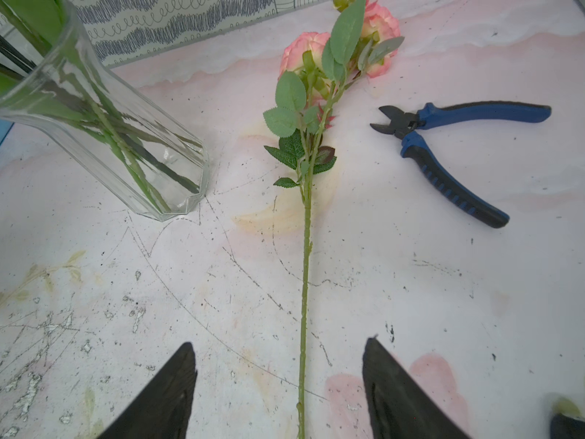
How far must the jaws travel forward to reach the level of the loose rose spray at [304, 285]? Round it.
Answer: about 4 inches
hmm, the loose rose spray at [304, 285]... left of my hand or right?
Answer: right
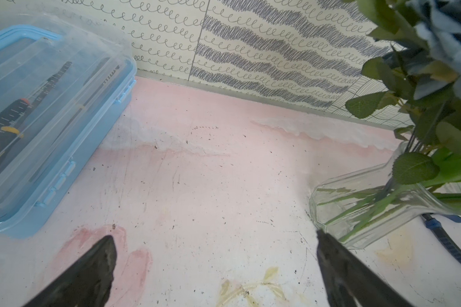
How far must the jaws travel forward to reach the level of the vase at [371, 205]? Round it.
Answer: about 6 inches
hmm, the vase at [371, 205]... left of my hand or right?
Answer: right
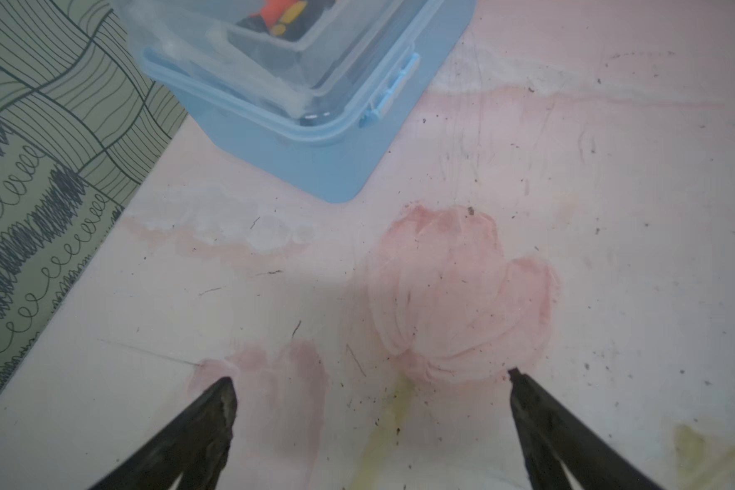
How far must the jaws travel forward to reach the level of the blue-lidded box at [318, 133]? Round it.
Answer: about 3 inches
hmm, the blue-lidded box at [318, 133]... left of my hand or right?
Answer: left
